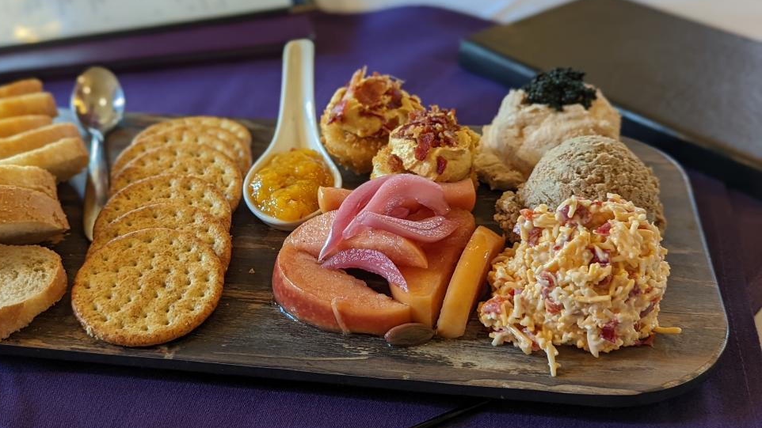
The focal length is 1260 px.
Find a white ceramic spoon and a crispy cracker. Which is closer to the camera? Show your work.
White ceramic spoon: at (293, 125), depth ≈ 59.6 cm
Crispy cracker: at (146, 287), depth ≈ 50.5 cm
Depths: 50.5 < 59.6
Closer: crispy cracker
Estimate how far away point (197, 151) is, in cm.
58.2
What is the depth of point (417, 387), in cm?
46.6
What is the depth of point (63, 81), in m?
0.688
